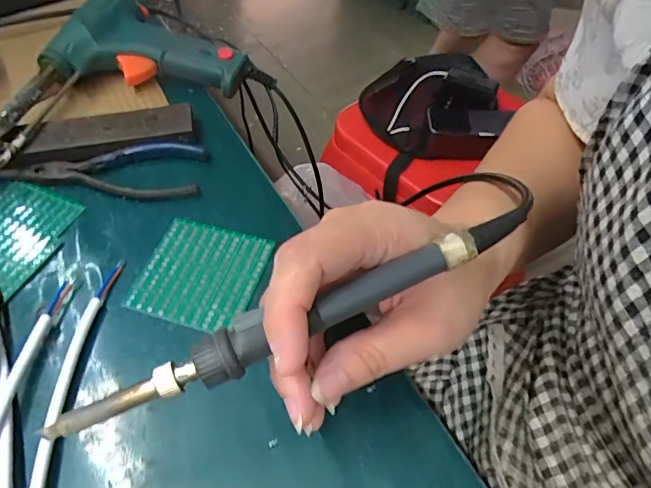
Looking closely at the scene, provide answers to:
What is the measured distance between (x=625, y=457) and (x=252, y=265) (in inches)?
8.41

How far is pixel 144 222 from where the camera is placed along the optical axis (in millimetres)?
310

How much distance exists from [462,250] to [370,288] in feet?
0.128

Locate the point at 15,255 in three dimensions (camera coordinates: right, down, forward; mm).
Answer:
(-194, 7, 292)

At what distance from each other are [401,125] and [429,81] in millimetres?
89

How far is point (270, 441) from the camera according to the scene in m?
0.230

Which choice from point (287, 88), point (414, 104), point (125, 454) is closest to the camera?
point (125, 454)

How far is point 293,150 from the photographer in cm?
144.7

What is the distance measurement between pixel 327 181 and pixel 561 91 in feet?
1.341

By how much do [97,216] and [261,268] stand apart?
122 mm

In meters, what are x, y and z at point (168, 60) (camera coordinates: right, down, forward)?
(-0.127, -0.148, 0.383)

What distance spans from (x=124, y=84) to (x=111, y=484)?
0.296 meters

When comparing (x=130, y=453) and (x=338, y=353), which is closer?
(x=338, y=353)

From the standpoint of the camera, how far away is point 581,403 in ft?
0.884

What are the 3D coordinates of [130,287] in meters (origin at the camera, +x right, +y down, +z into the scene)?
(-0.116, 0.026, 0.281)

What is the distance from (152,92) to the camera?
38.9cm

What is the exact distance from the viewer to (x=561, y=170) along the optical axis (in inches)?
13.27

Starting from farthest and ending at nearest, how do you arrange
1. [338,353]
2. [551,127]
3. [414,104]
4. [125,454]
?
[414,104], [551,127], [125,454], [338,353]

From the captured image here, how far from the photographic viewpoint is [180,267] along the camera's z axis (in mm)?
289

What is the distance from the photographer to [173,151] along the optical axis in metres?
0.340

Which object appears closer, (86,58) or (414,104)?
(86,58)

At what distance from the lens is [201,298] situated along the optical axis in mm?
276
